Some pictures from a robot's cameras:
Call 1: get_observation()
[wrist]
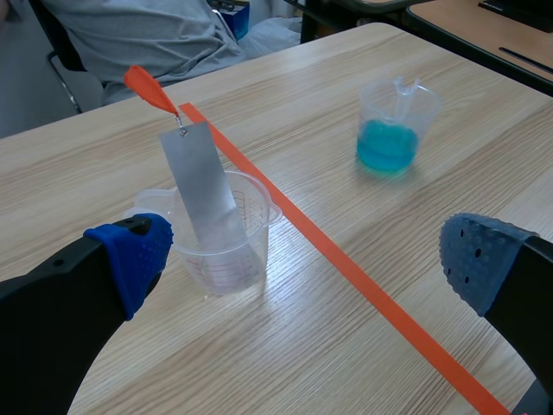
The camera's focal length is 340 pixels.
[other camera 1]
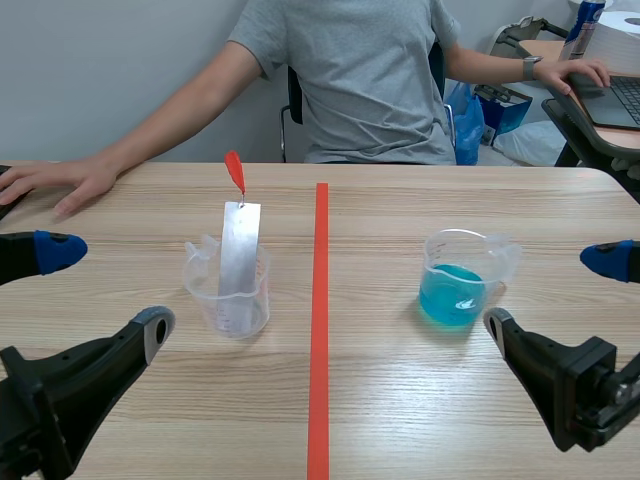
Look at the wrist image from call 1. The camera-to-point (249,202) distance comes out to 0.303 m.
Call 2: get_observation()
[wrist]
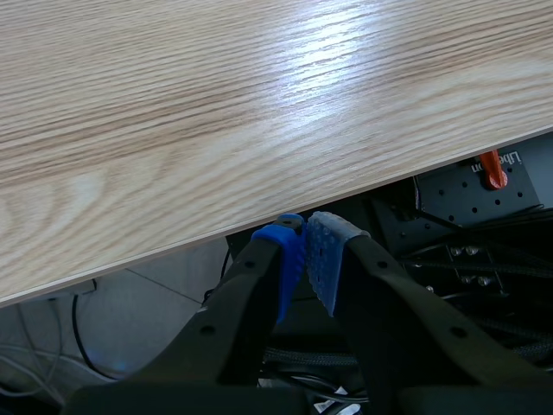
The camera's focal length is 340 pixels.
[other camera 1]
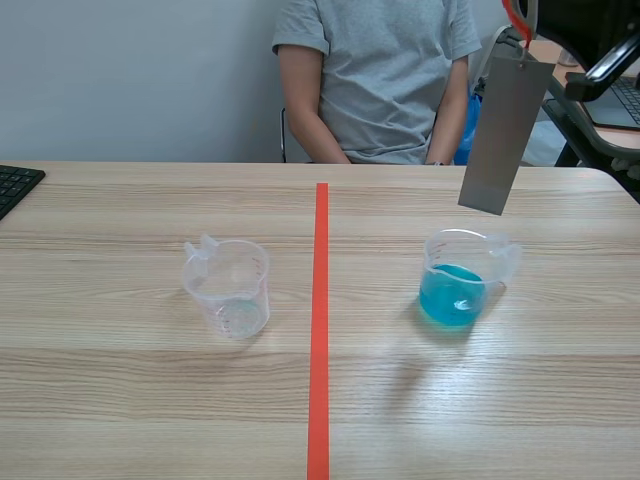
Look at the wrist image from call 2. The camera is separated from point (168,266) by 0.828 m.
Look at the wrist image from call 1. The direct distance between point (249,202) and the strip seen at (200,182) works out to 0.046 m.
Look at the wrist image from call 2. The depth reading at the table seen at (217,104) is 0.130 m.
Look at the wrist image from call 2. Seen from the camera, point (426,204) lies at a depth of 0.362 m.
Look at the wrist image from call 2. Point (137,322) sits 0.803 m from the camera.
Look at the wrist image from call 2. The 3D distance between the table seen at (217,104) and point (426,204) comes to 0.296 m.
